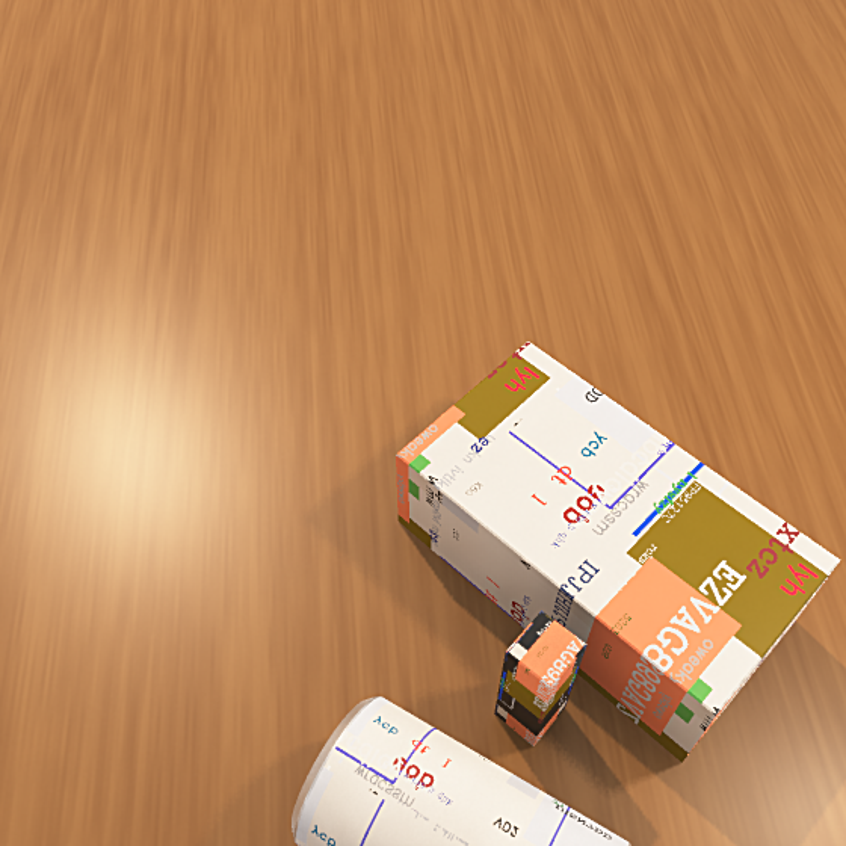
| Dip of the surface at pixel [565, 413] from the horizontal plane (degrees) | 0 |
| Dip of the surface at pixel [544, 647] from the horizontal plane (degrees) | 0 |
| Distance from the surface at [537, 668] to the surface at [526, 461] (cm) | 10.4 |
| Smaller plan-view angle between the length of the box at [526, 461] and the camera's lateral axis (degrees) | 44 |
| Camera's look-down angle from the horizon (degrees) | 55 |
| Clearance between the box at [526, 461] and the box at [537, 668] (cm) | 1.6 |
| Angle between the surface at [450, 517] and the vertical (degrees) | 0 |
